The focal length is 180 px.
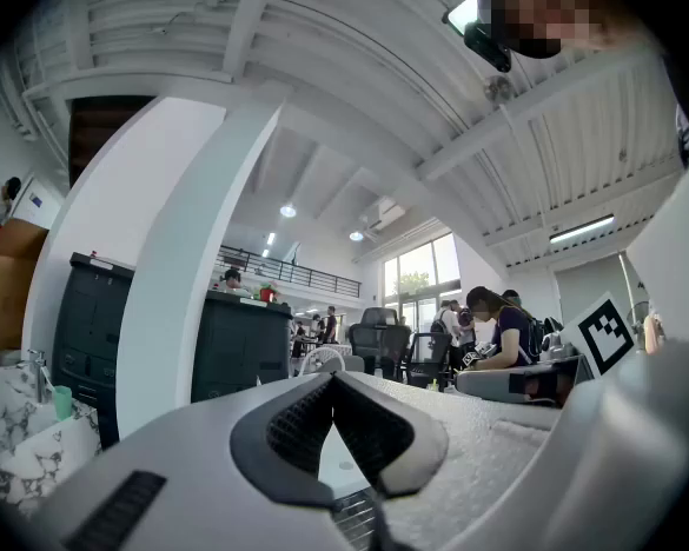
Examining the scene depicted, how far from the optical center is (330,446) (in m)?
0.495

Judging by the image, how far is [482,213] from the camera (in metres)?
2.235

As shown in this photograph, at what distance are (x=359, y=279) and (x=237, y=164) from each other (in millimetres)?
7134

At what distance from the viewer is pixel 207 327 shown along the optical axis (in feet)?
2.178

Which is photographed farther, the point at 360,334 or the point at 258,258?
the point at 258,258

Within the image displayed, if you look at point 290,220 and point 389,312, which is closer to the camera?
point 389,312

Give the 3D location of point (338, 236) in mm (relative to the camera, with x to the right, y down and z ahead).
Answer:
(-243, -1680, 7445)

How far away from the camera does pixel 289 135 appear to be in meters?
3.980

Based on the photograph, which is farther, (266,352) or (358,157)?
(358,157)

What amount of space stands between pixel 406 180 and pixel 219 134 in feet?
5.250

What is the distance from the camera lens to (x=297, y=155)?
4.561 m

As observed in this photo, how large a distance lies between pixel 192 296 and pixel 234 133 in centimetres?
79.7

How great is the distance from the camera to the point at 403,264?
6.714 m

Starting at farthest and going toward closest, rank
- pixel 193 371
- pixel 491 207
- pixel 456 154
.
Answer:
pixel 491 207
pixel 456 154
pixel 193 371

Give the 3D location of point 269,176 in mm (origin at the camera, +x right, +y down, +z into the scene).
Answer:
(-2440, -3308, 5145)

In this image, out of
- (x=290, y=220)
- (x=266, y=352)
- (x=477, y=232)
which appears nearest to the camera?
(x=266, y=352)

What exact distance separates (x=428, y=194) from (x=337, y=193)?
14.707 feet

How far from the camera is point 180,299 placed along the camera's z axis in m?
0.421

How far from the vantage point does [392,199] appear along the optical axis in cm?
557.8

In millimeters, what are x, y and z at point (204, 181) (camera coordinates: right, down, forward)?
(-541, -374, 535)

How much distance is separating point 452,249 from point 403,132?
4.748m

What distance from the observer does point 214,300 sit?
0.693m

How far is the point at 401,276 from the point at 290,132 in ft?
19.528
